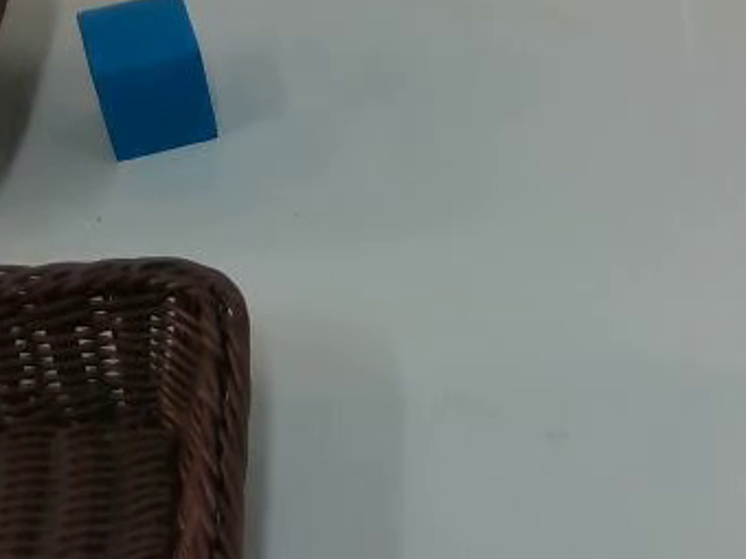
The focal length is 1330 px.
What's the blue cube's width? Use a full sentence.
Width-wise, the blue cube comes in at 0.049 m.

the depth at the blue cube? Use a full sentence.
The depth of the blue cube is 0.589 m.

